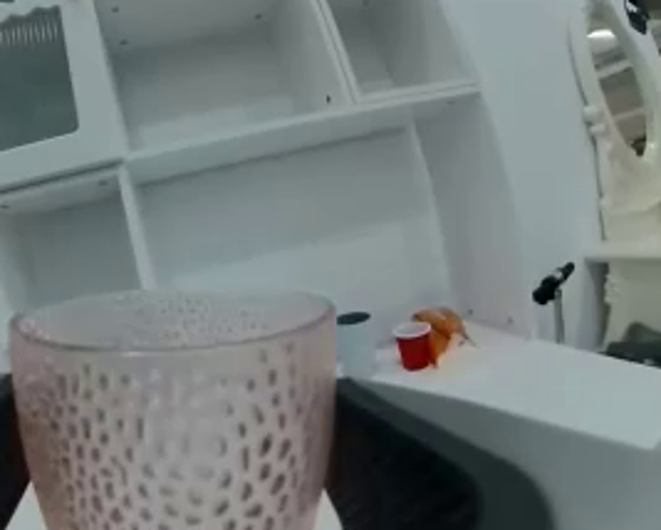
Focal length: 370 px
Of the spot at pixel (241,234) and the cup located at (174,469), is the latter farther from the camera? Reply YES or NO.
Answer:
NO
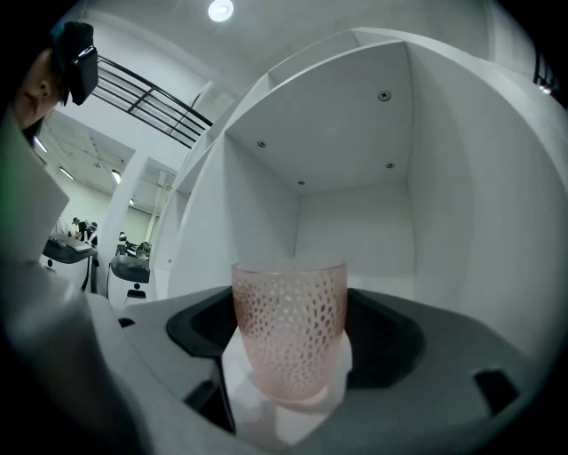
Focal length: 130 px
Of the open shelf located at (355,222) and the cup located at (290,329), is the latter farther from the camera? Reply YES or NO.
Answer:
NO
